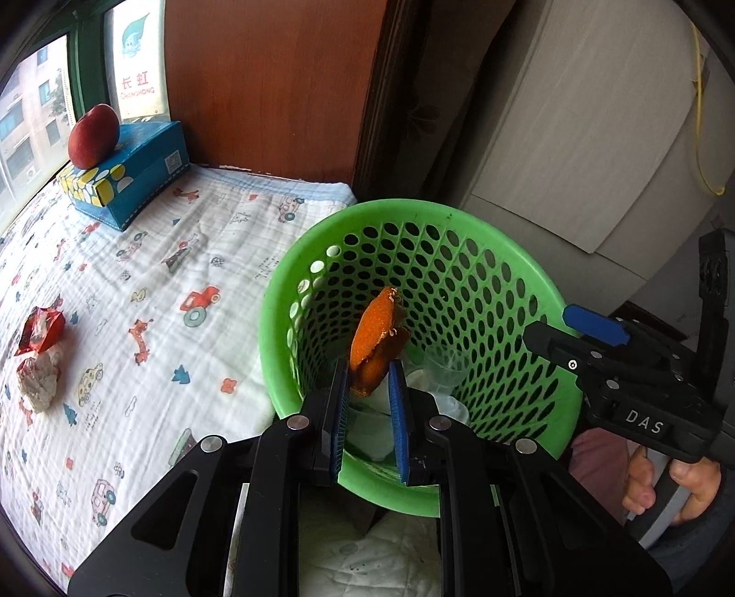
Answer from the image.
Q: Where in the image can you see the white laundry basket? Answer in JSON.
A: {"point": null}
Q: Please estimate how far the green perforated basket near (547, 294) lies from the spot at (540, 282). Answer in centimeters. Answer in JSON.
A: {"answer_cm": 1.4}
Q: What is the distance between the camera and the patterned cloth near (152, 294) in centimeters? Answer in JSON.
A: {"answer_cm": 22.3}
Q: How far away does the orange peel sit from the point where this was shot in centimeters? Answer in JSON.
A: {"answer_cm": 11.7}
